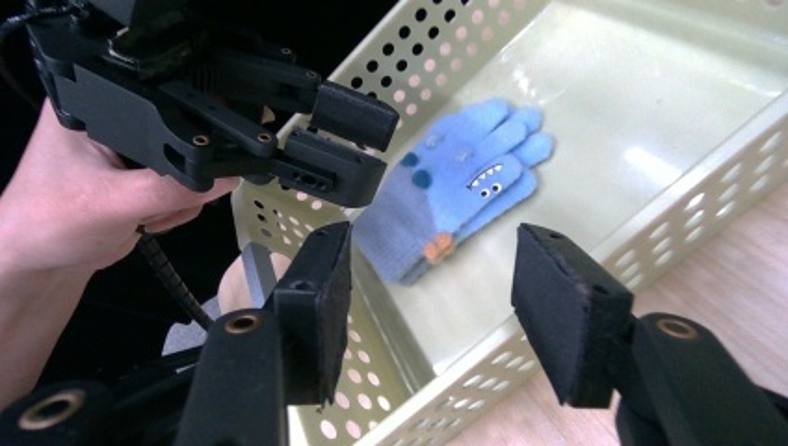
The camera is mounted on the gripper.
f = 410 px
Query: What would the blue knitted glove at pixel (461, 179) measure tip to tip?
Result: 141 mm
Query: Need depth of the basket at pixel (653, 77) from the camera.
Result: 225 mm
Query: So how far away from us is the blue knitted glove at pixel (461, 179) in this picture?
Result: 246 mm
